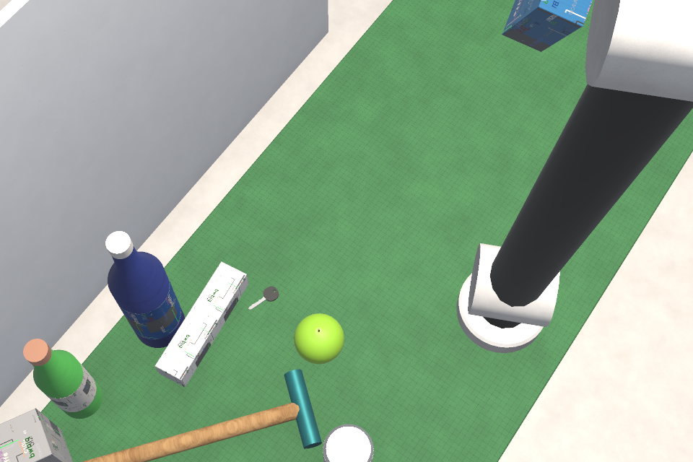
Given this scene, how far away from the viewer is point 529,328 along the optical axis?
4.487 feet

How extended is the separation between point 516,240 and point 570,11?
0.36 meters

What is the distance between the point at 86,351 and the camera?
2.01m

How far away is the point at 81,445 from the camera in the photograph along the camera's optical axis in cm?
132.3

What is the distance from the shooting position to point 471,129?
5.084ft

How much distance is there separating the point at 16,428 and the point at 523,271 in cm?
67.9

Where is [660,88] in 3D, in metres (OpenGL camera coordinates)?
(0.207, 0.094, -0.613)

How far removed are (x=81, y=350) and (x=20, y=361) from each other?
0.14 metres

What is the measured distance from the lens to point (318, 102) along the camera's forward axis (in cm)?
156.8

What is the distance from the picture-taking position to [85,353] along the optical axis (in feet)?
6.59

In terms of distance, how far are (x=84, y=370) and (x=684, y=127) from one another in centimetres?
103.3

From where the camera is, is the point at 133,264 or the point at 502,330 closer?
the point at 133,264

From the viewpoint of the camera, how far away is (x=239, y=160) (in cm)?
221.1

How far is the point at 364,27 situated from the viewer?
2378 mm

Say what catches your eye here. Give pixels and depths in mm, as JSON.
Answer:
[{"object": "hammer", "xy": [233, 427], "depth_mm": 1310}, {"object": "box", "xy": [202, 324], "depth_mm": 1358}]

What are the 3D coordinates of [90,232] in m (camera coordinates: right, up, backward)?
(-0.516, -0.004, -1.874)

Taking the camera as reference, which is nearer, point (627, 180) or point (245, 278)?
point (627, 180)
